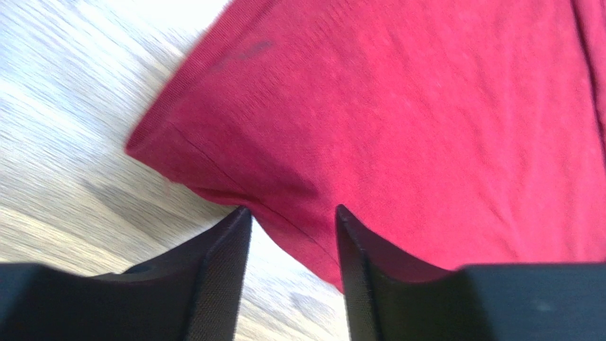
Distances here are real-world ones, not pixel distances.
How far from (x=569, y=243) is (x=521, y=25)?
22.0 cm

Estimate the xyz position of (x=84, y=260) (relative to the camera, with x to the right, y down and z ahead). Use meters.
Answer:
(-0.097, 0.038, 0.135)

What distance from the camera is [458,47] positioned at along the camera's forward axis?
0.162 metres

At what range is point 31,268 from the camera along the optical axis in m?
0.035

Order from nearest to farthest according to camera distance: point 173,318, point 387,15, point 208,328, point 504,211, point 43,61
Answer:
1. point 173,318
2. point 208,328
3. point 43,61
4. point 387,15
5. point 504,211

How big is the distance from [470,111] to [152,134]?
17.1 centimetres

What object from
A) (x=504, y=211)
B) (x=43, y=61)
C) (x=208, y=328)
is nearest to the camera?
(x=208, y=328)

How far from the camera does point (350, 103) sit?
0.499 feet

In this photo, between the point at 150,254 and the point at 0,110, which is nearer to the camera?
the point at 0,110

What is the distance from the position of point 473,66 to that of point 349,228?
12.6 centimetres

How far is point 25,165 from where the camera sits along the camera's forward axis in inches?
4.56

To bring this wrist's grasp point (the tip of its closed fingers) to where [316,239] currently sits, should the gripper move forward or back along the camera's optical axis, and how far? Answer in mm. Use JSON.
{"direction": "forward", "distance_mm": 26}

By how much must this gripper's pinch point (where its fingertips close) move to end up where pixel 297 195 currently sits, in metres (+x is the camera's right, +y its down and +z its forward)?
(0.002, -0.008, 0.011)

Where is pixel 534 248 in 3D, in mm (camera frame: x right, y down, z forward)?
(198, 64, 262)

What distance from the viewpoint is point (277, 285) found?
7.02 inches

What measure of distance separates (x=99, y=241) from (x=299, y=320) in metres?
0.124

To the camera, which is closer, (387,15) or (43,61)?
(43,61)

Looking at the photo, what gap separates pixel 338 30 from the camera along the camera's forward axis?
137 mm

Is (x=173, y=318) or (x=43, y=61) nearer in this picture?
(x=173, y=318)

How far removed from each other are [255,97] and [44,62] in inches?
2.97

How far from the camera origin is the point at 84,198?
127 mm

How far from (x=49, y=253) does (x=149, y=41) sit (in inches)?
3.87

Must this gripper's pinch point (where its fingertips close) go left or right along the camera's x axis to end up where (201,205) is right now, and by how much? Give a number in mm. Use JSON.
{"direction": "left", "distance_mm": 43}

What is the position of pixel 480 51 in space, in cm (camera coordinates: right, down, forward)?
(9.6, -6.8, 16.7)

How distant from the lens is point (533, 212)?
241 millimetres

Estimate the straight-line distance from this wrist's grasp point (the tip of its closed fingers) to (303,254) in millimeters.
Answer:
38

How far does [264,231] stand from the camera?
0.162m
